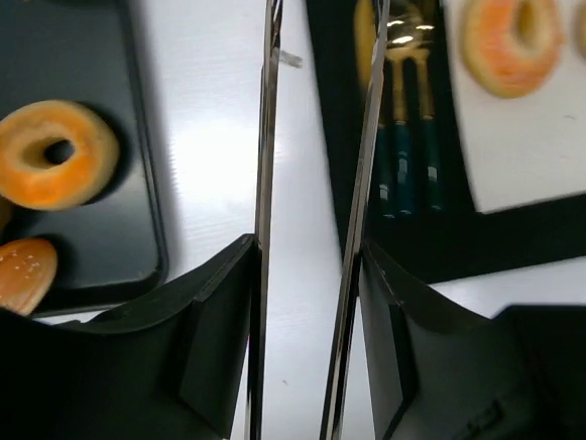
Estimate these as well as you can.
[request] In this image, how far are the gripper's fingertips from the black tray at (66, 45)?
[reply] About 30.7 centimetres
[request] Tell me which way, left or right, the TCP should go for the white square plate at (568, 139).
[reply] Right
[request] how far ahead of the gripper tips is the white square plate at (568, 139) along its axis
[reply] About 18.8 centimetres
